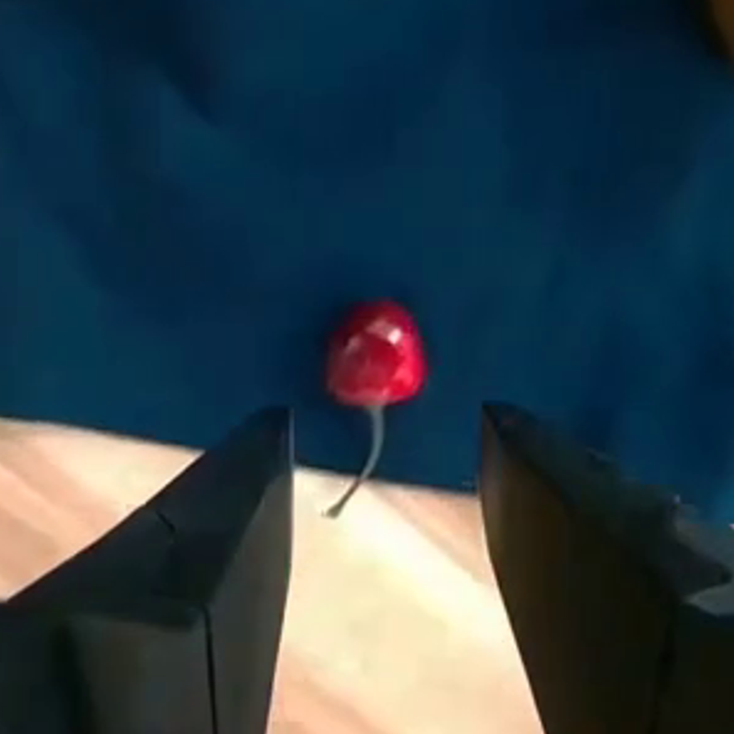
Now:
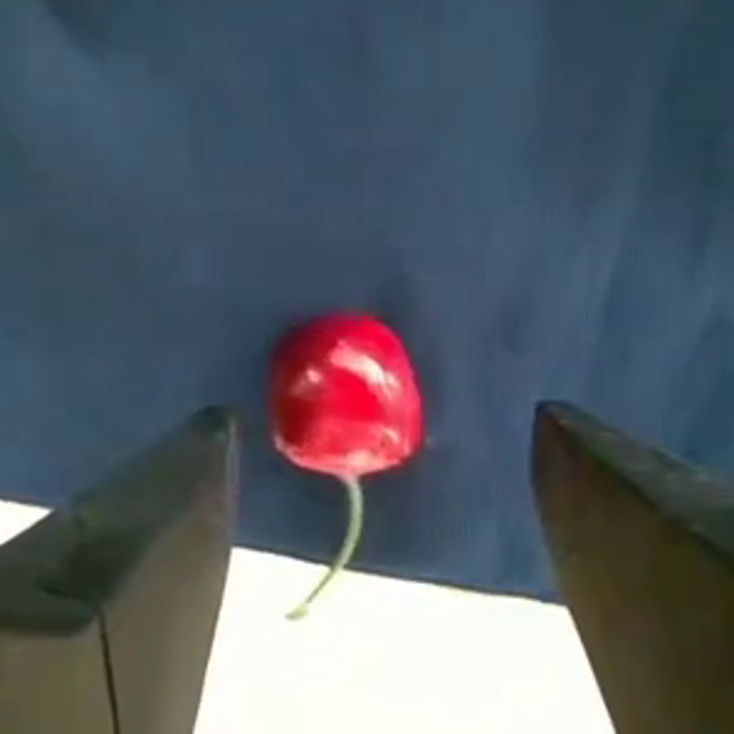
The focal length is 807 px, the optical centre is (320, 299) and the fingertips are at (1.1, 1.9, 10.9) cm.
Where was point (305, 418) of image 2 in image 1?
[347, 368]
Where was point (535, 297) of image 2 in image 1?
[495, 293]
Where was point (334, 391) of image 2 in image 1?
[368, 350]
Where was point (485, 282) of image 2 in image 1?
[464, 281]
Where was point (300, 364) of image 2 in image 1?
[344, 333]
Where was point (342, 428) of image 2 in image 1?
[373, 374]
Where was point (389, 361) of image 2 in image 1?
[404, 330]
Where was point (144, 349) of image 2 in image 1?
[235, 325]
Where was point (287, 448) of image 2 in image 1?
[335, 388]
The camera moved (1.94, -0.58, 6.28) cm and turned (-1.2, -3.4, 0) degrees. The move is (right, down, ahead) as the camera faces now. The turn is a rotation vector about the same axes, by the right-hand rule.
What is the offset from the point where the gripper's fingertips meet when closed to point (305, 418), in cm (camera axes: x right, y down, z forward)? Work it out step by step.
In image 1: (347, 368)
Lens distortion: small
Corrected for the turn = (347, 368) rotated by (1.2, 3.4, 0) degrees = (395, 351)
Disparity in x = 395 - 305 = 90 px
Pixels from centre = 395 - 320 = 75 px
Depth = (focal length * move right - pixels from centre * move ahead) / disparity = (807 * 1.94 - 75 * 6.28) / 90 = (1565.58 - 471) / 90 = 1094.58 / 90 = 12.2 cm
Right of the camera = (x - centre x) * depth / focal length = (305 - 320) * 12.2 / 807 = -0.2 cm
Down from the camera = (y - centre y) * depth / focal length = (418 - 299) * 12.2 / 807 = 1.8 cm
Offset = (right, down, depth) - fingertips = (-0.2, 1.8, 12.2) - (1.1, 1.9, 10.9) = (-1.3, -0.1, 1.3) cm
Between the fingers? maybe
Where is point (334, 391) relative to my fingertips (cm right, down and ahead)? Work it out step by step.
In image 1: (368, 350)
Lens distortion: small
Corrected for the turn = (368, 350) rotated by (1.2, 3.4, 0) degrees = (416, 333)
Disparity in x = 416 - 334 = 82 px
Pixels from centre = 416 - 320 = 96 px
Depth = (focal length * move right - pixels from centre * move ahead) / disparity = (807 * 1.94 - 96 * 6.28) / 82 = (1565.58 - 602.88) / 82 = 962.7 / 82 = 11.7 cm
Right of the camera = (x - centre x) * depth / focal length = (334 - 320) * 11.7 / 807 = 0.2 cm
Down from the camera = (y - centre y) * depth / focal length = (391 - 299) * 11.7 / 807 = 1.3 cm
Offset = (right, down, depth) - fingertips = (0.2, 1.3, 11.7) - (1.1, 1.9, 10.9) = (-0.9, -0.6, 0.8) cm
Between the fingers? maybe
